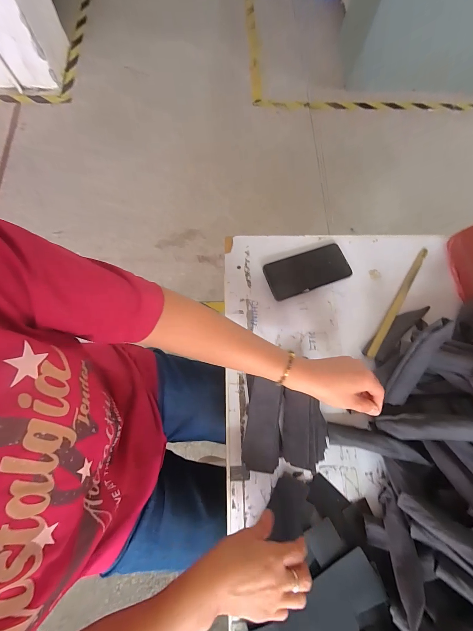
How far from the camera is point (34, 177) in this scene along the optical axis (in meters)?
1.58

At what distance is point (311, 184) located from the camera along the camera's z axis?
1.47 metres

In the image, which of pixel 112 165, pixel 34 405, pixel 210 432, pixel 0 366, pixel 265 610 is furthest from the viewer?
pixel 112 165

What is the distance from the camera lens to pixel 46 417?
0.24 meters

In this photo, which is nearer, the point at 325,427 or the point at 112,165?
the point at 325,427

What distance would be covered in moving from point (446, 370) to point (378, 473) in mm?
197

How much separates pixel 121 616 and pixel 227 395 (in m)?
0.28

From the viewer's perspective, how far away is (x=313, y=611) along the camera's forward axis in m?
0.38

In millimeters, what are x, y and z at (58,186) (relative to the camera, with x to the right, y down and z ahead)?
(-1013, -733, 1574)

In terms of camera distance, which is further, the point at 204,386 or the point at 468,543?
the point at 204,386

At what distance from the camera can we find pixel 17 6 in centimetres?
140.9

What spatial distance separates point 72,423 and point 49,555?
0.10 m

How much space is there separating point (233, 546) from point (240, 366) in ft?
0.71

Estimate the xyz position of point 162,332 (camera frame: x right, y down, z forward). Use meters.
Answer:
(-0.100, 0.022, 0.373)

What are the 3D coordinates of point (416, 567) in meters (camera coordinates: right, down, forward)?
(0.234, 0.329, 0.362)

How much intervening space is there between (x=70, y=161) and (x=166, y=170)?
1.848ft

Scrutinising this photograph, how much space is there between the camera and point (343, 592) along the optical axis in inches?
15.32

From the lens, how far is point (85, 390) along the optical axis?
28.1cm

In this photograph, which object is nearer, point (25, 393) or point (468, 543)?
point (25, 393)

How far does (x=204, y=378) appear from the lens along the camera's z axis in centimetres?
53.9

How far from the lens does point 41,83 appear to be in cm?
166.9

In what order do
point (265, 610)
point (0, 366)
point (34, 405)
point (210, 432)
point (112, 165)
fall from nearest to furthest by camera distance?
1. point (0, 366)
2. point (34, 405)
3. point (265, 610)
4. point (210, 432)
5. point (112, 165)

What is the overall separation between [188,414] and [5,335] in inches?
14.17
